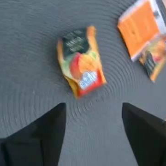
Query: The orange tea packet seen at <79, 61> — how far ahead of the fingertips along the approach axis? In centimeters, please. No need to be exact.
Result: Approx. 6 centimetres.
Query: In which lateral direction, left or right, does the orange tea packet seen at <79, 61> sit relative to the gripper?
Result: Left.
